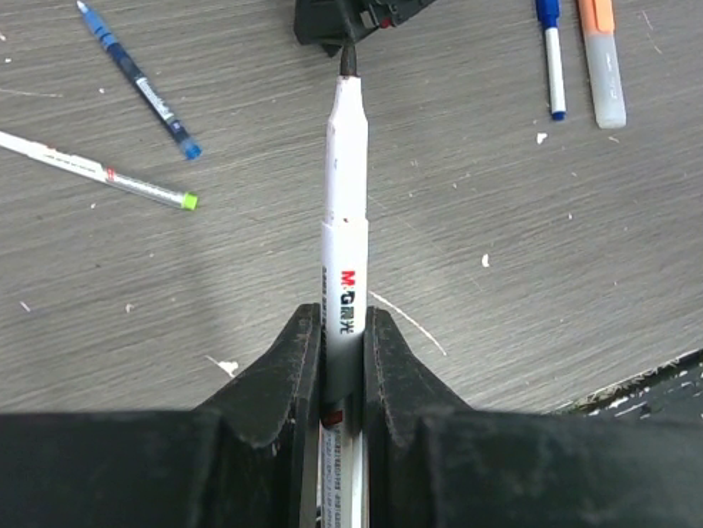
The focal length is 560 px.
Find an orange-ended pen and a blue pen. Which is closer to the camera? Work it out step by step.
Orange-ended pen: pixel (596, 14), depth: about 42.7 cm
Blue pen: pixel (96, 23), depth: about 34.3 cm
Depths: 34.3 < 42.7
Closer to the camera: blue pen
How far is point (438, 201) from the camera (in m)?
0.391
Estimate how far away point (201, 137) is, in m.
0.356
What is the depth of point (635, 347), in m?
0.416
